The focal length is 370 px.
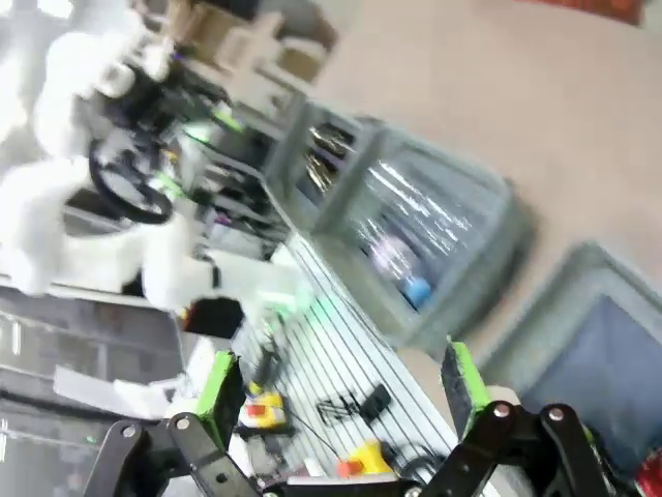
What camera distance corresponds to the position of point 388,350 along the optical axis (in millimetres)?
717

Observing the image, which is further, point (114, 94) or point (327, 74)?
point (327, 74)

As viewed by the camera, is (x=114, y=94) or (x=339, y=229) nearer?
(x=114, y=94)

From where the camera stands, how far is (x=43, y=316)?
334.7 cm

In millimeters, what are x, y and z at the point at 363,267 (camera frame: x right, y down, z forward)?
(49, 17, 589)

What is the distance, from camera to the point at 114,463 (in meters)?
0.073

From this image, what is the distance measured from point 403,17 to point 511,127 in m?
0.441

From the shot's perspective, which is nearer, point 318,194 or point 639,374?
point 639,374

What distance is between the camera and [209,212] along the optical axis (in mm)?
2547

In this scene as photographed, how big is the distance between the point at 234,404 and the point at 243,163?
7.650ft

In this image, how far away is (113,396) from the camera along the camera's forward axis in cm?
101.3

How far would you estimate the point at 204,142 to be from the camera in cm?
211.7

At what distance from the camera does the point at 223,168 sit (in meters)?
2.316

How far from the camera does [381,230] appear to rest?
23.31 inches

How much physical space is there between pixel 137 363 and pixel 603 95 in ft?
14.774

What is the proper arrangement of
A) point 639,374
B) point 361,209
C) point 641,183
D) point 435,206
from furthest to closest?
point 361,209 > point 435,206 > point 641,183 > point 639,374

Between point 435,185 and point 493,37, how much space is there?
0.286 metres

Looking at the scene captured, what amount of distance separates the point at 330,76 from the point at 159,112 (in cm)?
62.4

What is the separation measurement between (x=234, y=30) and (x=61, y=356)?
3.633 meters

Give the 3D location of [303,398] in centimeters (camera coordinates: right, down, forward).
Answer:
(-7.0, 34.6, 87.5)

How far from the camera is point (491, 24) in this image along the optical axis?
0.522 meters

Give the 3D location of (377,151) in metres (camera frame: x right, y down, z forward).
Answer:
(0.072, -0.169, 0.590)

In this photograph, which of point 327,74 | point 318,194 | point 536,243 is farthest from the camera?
point 327,74
